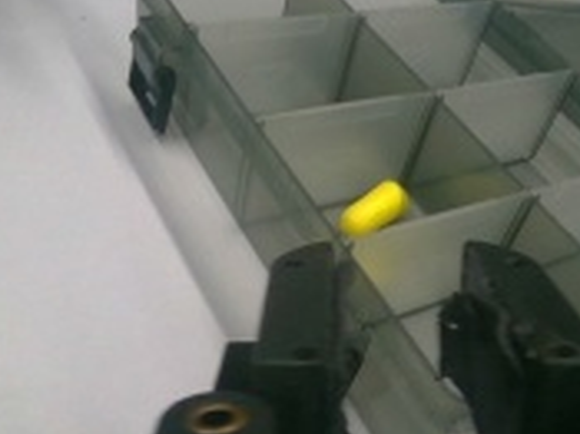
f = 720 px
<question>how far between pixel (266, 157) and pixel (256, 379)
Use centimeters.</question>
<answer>roughly 12.3 centimeters</answer>
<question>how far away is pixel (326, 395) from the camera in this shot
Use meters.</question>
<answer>roughly 0.075 meters</answer>
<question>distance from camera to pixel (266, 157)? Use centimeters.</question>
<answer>roughly 19.3 centimeters</answer>
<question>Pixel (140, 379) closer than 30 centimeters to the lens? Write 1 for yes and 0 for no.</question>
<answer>1</answer>
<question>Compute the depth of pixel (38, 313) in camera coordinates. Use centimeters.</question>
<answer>roughly 19.4 centimeters</answer>
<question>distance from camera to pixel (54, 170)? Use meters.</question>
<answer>roughly 0.235 meters</answer>
